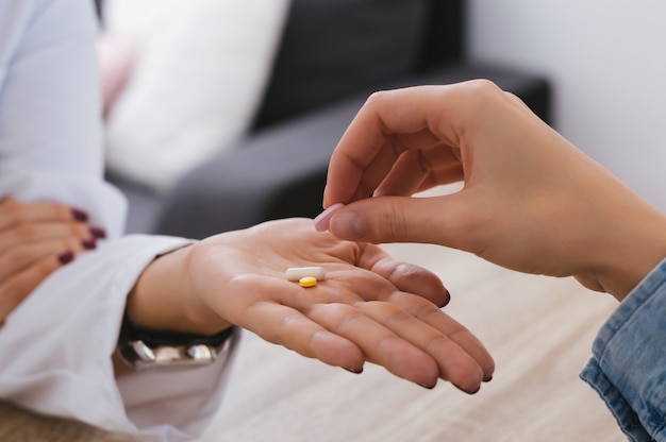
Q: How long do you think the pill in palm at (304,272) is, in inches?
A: 0.7
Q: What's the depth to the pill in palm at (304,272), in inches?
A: 25.2
